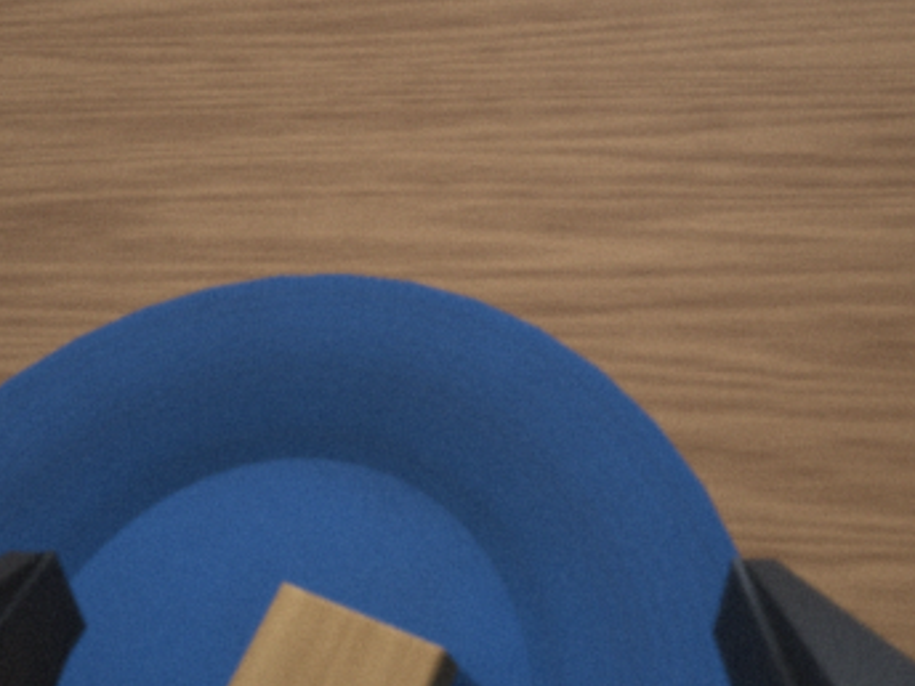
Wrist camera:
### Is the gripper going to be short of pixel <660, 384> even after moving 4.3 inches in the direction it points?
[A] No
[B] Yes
[A] No

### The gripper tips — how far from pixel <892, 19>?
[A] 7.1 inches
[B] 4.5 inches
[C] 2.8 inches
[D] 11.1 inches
[A] 7.1 inches

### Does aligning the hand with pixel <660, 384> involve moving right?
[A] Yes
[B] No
[A] Yes

